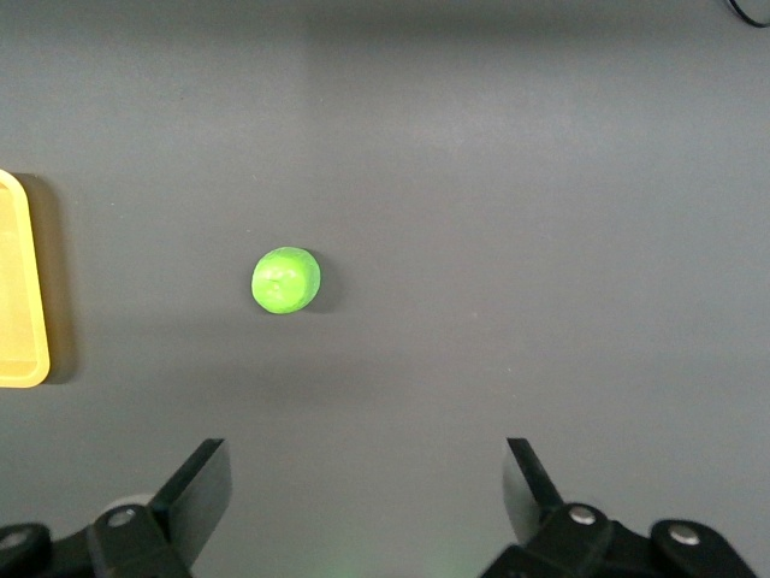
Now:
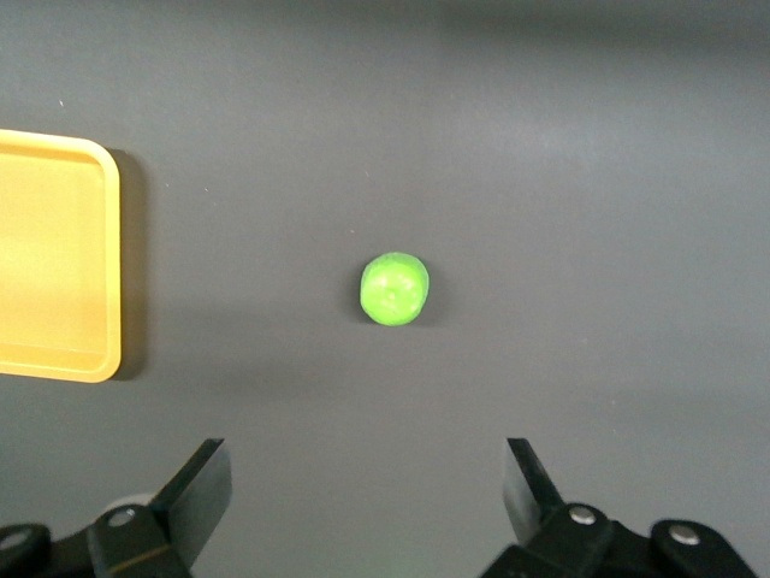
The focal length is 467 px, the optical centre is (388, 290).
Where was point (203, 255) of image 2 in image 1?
[116, 264]
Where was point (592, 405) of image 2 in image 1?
[489, 374]
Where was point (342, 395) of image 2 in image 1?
[257, 382]
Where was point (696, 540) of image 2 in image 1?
on the gripper
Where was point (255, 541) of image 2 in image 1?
hidden
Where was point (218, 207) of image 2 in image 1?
[124, 219]
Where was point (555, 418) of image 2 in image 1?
[456, 389]
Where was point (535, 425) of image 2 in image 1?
[442, 396]
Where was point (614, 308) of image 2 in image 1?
[497, 283]
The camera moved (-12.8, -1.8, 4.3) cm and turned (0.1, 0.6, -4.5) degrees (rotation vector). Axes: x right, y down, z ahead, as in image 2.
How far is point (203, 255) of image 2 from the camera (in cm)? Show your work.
Same point in image 1: (116, 264)
Lens distortion: small
Without the rotation = (116, 264) rotated by (-0.1, -0.6, 4.5) degrees = (112, 243)
Shift in x = 112 - 203 = -91 px
Pixels from centre = 112 - 388 = -276 px
Depth = (focal length * move right - pixels from centre * move ahead) / shift = (467 * (-12.8) - (-276) * 4.3) / (-91) = (-5977.6 - (-1186.8)) / (-91) = -4790.8 / (-91) = 52.6 cm
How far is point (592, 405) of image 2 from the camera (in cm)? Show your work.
Same point in image 1: (489, 374)
Lens distortion: small
Without the rotation = (489, 374) rotated by (-0.1, -0.6, 4.5) degrees = (477, 382)
Shift in x = 477 - 592 = -115 px
Pixels from centre = 477 - 388 = 89 px
Depth = (focal length * move right - pixels from centre * move ahead) / shift = (467 * (-12.8) - 89 * 4.3) / (-115) = (-5977.6 - 382.7) / (-115) = -6360.3 / (-115) = 55.3 cm
